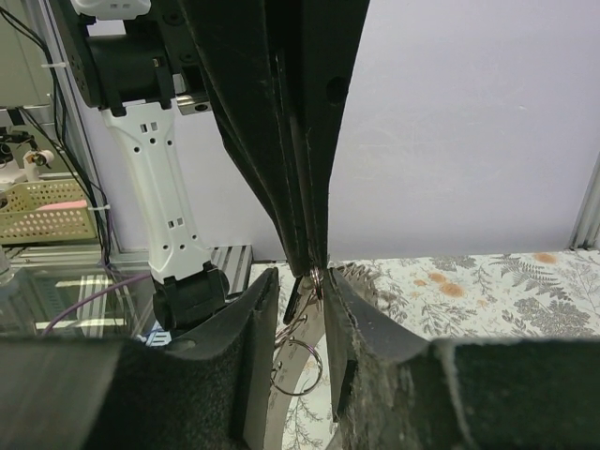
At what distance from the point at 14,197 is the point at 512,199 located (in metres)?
1.22

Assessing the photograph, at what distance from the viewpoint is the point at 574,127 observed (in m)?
0.69

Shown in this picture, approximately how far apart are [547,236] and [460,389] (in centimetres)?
93.3

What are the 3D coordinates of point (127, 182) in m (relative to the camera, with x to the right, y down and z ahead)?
(-0.346, -0.092, 0.720)

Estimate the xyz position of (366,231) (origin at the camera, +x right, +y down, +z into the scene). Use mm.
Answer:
(134, 4, 787)

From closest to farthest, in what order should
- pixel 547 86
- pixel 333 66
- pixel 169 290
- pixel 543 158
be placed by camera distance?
1. pixel 333 66
2. pixel 169 290
3. pixel 547 86
4. pixel 543 158

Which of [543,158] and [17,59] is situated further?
[17,59]

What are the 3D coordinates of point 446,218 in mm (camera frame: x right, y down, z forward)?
(305, -22, 778)

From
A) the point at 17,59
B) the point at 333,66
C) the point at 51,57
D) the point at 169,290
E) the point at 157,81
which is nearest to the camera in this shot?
the point at 333,66

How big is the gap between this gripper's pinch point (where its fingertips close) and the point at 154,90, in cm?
30.8

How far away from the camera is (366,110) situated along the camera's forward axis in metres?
0.68

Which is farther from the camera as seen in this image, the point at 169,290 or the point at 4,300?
the point at 4,300

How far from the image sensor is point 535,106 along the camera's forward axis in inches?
26.61

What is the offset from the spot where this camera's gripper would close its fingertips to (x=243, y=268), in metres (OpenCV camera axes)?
(-0.117, 0.058, 0.569)

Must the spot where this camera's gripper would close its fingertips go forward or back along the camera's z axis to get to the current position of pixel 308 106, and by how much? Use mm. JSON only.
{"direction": "back", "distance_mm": 29}

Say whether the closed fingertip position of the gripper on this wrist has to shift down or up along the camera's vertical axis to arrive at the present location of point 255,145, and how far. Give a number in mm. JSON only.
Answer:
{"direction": "up", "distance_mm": 47}

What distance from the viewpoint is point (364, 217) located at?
77.2 cm

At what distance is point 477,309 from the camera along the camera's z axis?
587 millimetres

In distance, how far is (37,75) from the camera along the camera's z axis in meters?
1.98

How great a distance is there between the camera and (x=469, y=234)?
0.80m

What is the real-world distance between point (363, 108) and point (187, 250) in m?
0.43

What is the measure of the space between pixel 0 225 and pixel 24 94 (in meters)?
1.65

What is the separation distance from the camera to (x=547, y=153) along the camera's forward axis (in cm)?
71.7

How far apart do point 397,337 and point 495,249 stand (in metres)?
0.84

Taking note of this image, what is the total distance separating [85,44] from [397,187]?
576 mm

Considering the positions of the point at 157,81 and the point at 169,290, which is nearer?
the point at 157,81

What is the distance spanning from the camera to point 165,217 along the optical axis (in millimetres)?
402
